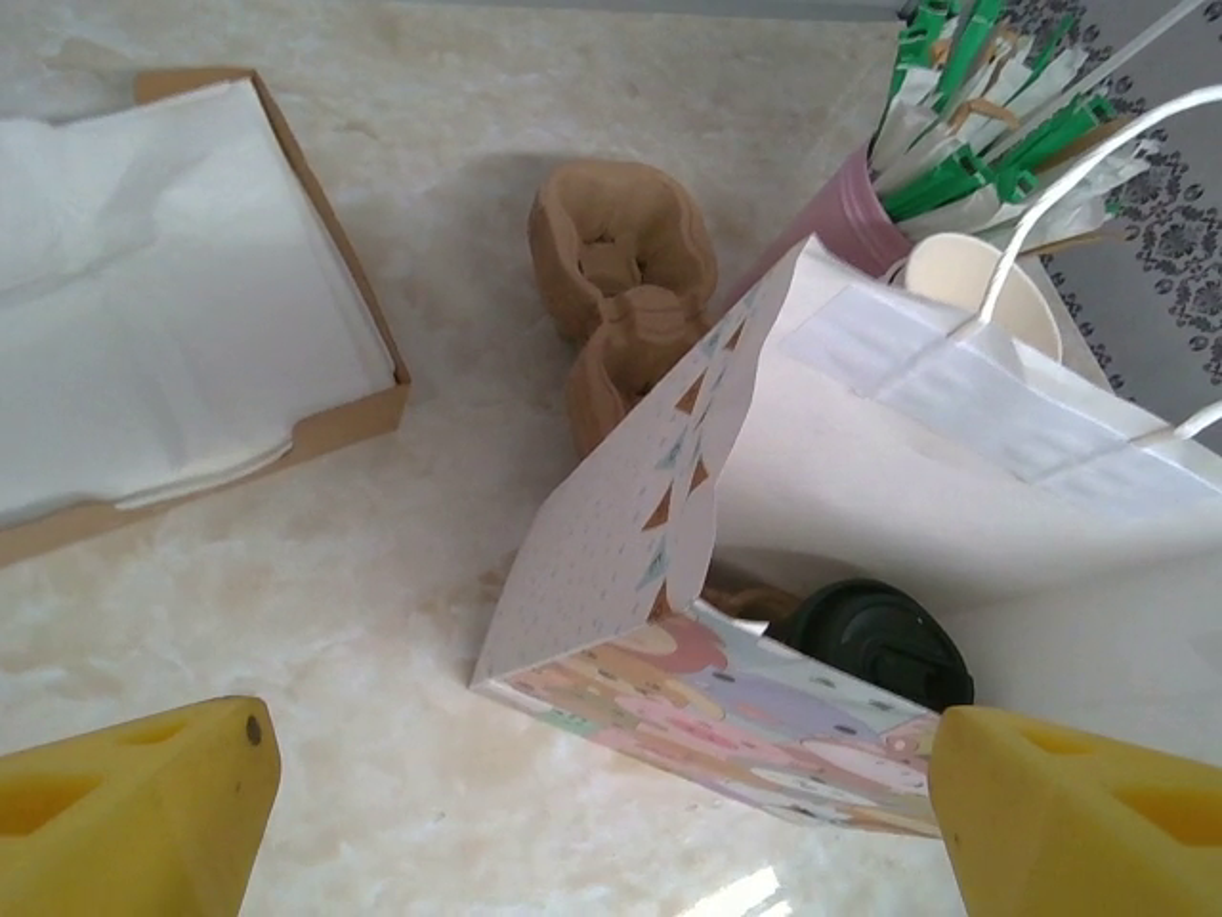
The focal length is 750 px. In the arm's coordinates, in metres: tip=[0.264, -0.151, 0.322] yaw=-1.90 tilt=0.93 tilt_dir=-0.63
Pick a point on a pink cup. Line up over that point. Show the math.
Pink cup: at (846, 214)
Where the gripper would land: (359, 780)
Error right in the image ≈ 0.212 m
Error up in the image ≈ 0.294 m
Image right, in the arm's axes = (cos(yaw), sin(yaw)) = (cos(-1.90), sin(-1.90)) = (-0.323, -0.946)
Image up, in the arm's axes = (-sin(yaw), cos(yaw)) = (0.946, -0.323)
Move = error right × image right + error up × image up = 0.212 × (-0.323, -0.946) + 0.294 × (0.946, -0.323) = (0.210, -0.296) m
Goal = tip + move = (0.264, -0.151) + (0.210, -0.296) = (0.474, -0.447) m
Length of the move = √(0.210² + (-0.296)²) = 0.363 m
Lined up before the move (within 0.02 m)? 0.363 ≥ 0.02, so no
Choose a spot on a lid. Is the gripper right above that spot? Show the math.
Lid: at (860, 625)
Where the gripper would land: (359, 780)
Error right in the image ≈ 0.189 m
Error up in the image ≈ 0.063 m
Image right, in the arm's axes = (cos(yaw), sin(yaw)) = (cos(-1.90), sin(-1.90)) = (-0.323, -0.946)
Image up, in the arm's axes = (-sin(yaw), cos(yaw)) = (0.946, -0.323)
Move = error right × image right + error up × image up = 0.189 × (-0.323, -0.946) + 0.063 × (0.946, -0.323) = (-0.001, -0.199) m
Goal = tip + move = (0.264, -0.151) + (-0.001, -0.199) = (0.263, -0.350) m
Length of the move = √((-0.001)² + (-0.199)²) = 0.199 m
Lined up (within 0.02 m)? 0.199 ≥ 0.02, so no
